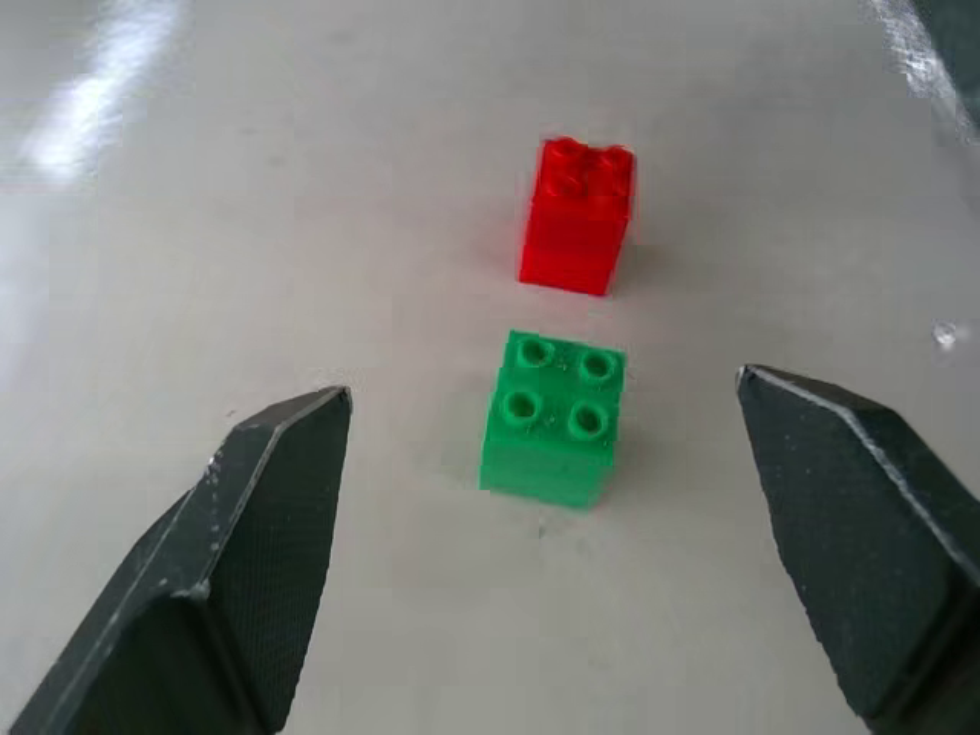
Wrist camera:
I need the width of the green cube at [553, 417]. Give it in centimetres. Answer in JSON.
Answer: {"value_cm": 2.9}
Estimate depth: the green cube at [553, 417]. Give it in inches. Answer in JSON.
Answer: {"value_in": 5.6}
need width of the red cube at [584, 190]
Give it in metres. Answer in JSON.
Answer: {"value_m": 0.028}
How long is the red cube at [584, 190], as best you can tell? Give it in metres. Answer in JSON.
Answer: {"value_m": 0.043}
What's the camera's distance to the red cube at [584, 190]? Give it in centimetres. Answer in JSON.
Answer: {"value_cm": 17.4}
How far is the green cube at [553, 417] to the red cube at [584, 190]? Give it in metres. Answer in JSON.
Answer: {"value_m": 0.072}
